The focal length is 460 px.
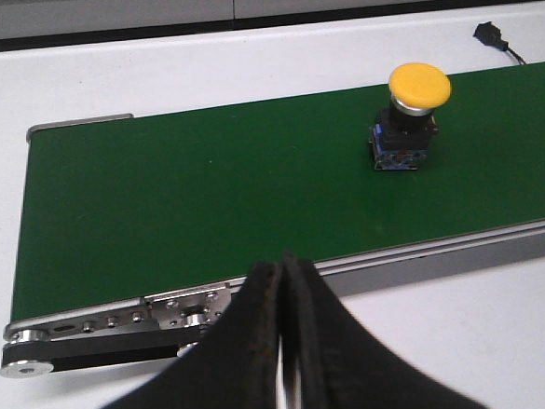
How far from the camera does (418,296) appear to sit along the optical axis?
0.35 metres

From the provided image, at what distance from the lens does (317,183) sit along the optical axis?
0.33 m

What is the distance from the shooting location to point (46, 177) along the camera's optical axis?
32.7 cm

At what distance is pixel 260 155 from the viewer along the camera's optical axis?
34.1 centimetres

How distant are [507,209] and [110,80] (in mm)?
389

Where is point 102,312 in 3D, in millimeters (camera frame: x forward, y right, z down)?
(275, -100, 63)

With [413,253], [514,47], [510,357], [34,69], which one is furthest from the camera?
[514,47]

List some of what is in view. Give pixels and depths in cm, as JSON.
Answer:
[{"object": "black plug", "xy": [490, 32], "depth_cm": 51.2}]

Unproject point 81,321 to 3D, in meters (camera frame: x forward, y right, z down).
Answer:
(0.277, -0.113, 0.069)

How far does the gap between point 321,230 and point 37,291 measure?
0.588ft

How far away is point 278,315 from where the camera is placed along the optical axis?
0.10 meters

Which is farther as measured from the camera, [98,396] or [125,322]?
[98,396]

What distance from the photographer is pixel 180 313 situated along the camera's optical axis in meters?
0.30

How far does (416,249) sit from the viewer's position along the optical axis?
0.31 m

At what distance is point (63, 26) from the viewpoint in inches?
19.40

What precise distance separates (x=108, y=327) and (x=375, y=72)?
1.211 feet

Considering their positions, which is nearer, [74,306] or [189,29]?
[74,306]

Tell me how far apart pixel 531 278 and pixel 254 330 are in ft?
1.16
